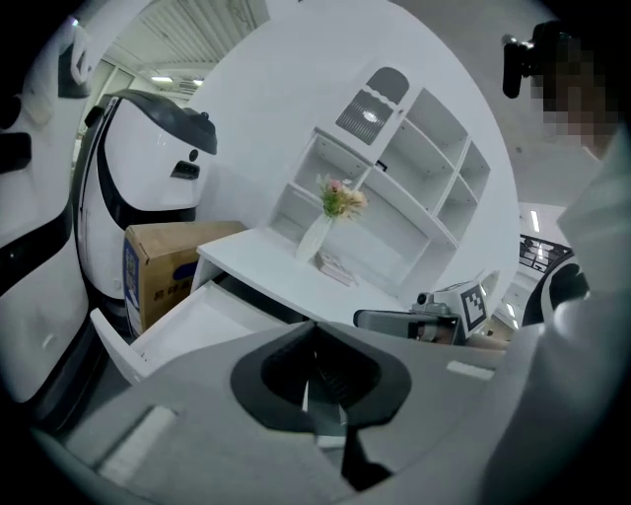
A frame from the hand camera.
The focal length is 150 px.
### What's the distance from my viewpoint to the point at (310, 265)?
Looks like 63.5 centimeters.

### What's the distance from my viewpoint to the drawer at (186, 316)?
Looks like 29.5 centimeters.

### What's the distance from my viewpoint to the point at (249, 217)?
Looks like 90.8 centimeters.

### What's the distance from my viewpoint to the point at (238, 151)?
Looks like 80.0 centimeters.

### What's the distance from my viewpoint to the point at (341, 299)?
Looks like 51.0 centimeters.

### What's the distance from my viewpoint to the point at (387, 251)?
Looks like 95.8 centimeters.

